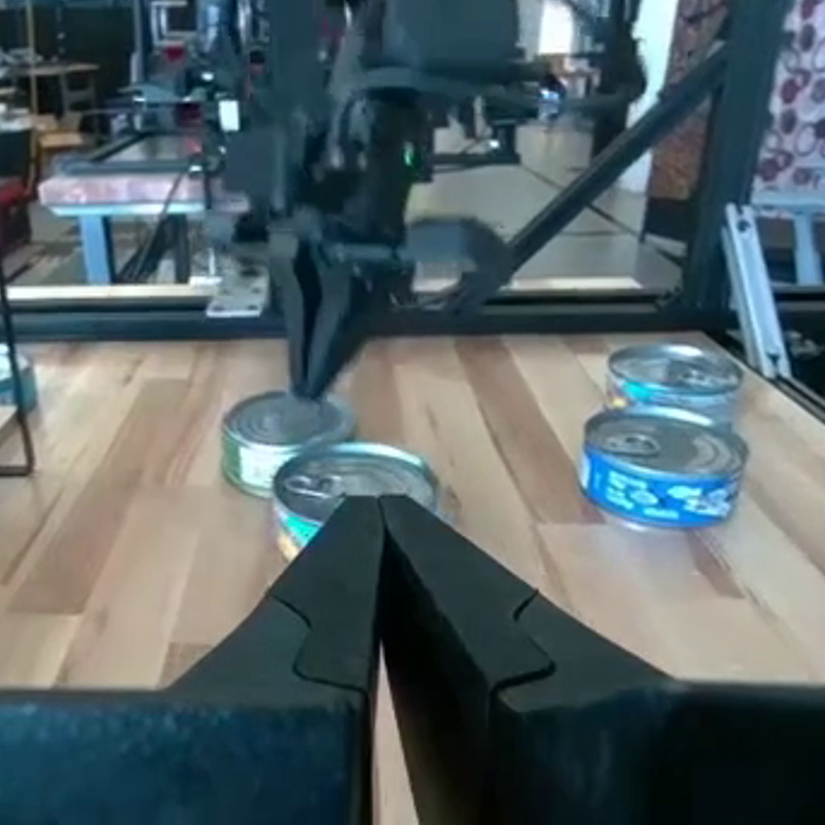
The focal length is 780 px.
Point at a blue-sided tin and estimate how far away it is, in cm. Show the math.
Pixel: (662, 376)
Endpoints: (610, 371), (736, 388)
Size in pixels = sqrt((736 - 610)**2 + (388 - 371)**2) = 127 px
Real size ~ 7.9 cm
Distance from the camera = focal length * real size / size in pixels = 780 * 7.9 / 127 = 48.5 cm
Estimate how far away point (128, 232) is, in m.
2.162
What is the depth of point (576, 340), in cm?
68.5
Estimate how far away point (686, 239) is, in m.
0.684
